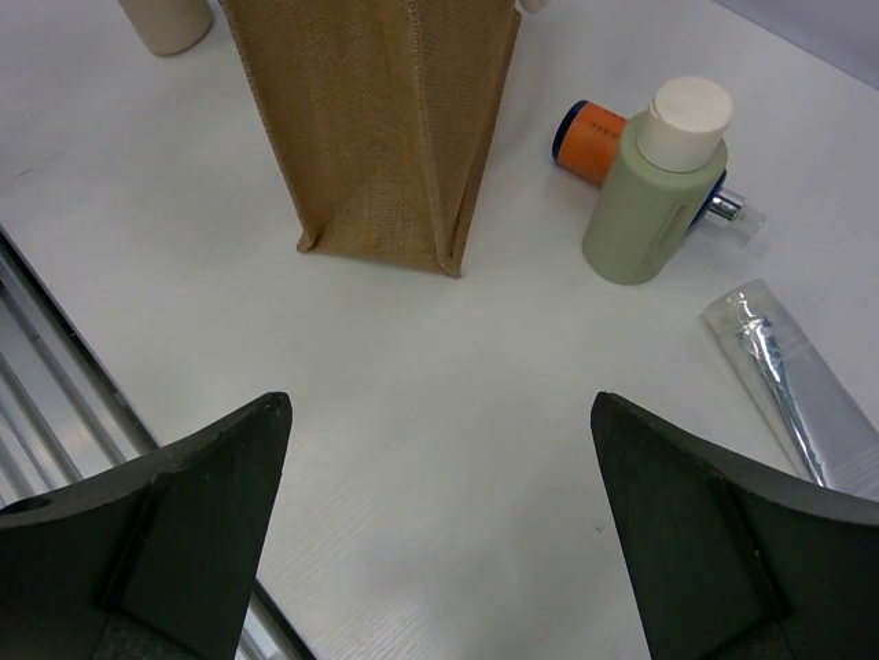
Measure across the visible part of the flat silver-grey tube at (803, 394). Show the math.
Actual size ≈ 5.5 cm
Edge pixels: (767, 422), (833, 373)
Apparent size = √((833 − 767)² + (422 − 373)²) = 82 px
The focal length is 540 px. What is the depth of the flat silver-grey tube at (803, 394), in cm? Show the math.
Distance from the camera = focal length × actual size / apparent size = 540 × 5.5 / 82 = 36.2 cm
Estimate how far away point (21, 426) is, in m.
0.402
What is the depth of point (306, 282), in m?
0.446
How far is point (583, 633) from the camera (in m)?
0.337
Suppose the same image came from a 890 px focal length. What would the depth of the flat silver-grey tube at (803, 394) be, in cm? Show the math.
Distance from the camera = focal length × actual size / apparent size = 890 × 5.5 / 82 = 59.7 cm
